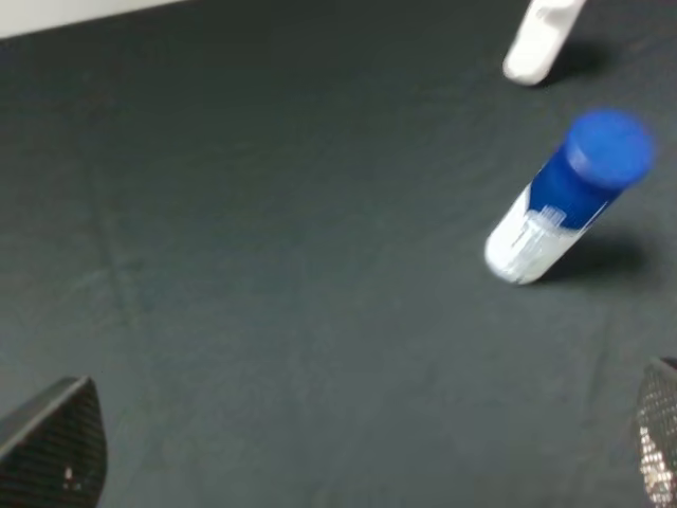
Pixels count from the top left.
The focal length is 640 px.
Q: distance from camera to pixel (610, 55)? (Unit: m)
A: ~0.612 metres
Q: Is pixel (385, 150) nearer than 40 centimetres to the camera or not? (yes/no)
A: no
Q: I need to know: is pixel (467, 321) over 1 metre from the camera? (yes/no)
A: no
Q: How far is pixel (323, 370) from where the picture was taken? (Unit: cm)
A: ~48.4 centimetres
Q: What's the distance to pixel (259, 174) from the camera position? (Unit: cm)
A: ~53.4 centimetres
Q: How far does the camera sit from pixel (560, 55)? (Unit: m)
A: ~0.611 metres
